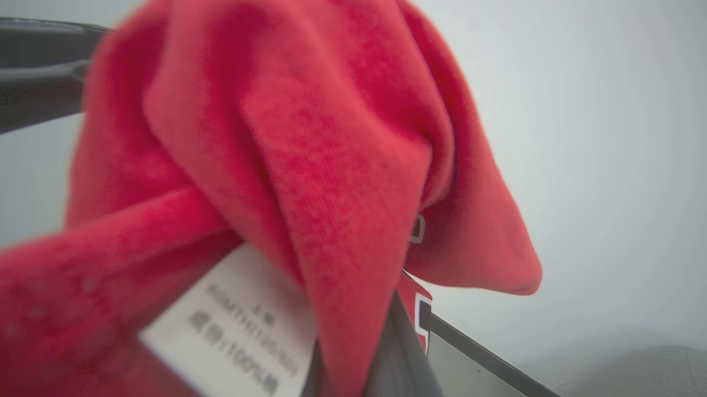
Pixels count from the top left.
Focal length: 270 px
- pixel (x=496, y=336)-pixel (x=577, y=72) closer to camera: pixel (x=577, y=72)
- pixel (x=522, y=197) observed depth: 18.0 inches
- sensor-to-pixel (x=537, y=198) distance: 17.5 inches
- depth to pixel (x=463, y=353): 24.4 inches
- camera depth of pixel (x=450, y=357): 24.0 inches
